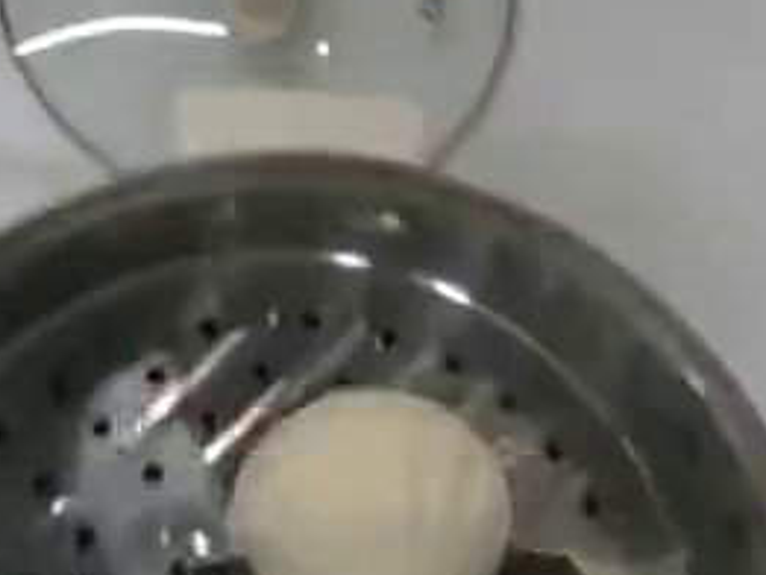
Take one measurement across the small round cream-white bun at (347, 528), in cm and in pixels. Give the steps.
Real size ≈ 6.1 cm
Opposite edges: (227, 528), (512, 528)
Size in the image = 512 - 227 = 285 px
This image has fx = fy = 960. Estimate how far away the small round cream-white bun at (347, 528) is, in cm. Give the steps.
Depth = focal length × real size / size in the image = 960 × 6.1 / 285 = 20.5 cm
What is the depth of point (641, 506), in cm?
31.0
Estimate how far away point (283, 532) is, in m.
0.20
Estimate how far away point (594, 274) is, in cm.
26.9
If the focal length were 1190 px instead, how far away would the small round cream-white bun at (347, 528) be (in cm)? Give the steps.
Depth = focal length × real size / size in the image = 1190 × 6.1 / 285 = 25.5 cm
